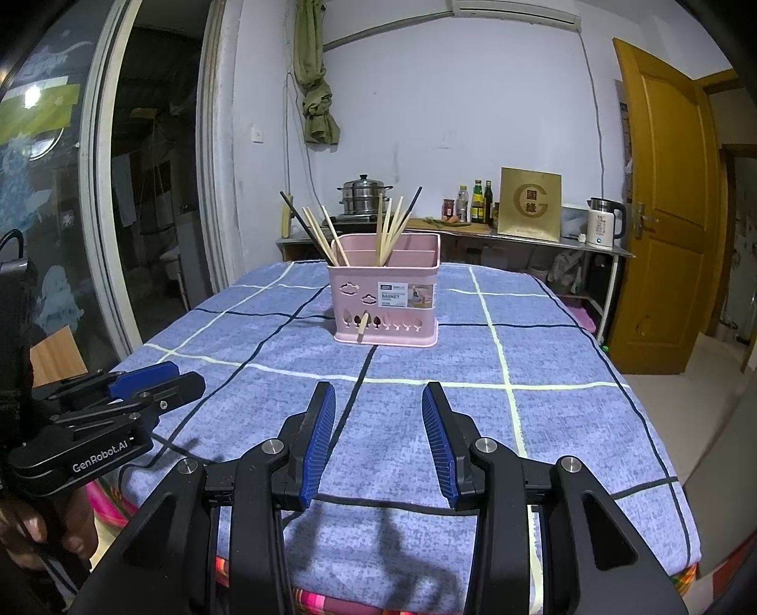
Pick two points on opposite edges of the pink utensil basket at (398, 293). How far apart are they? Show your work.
Physical size ≈ 13.8 cm
Edges: (330, 287), (434, 290)
Size in the image = √((434 - 330)² + (290 - 287)²) = 104 px
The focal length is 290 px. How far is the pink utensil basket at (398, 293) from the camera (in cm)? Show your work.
Distance from the camera = focal length × physical size / size in the image = 290 × 13.8 / 104 = 38.5 cm
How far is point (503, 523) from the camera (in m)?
0.05
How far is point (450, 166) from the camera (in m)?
1.52
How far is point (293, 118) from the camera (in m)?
1.40
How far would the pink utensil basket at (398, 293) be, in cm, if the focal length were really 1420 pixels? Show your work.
Distance from the camera = focal length × physical size / size in the image = 1420 × 13.8 / 104 = 188.4 cm
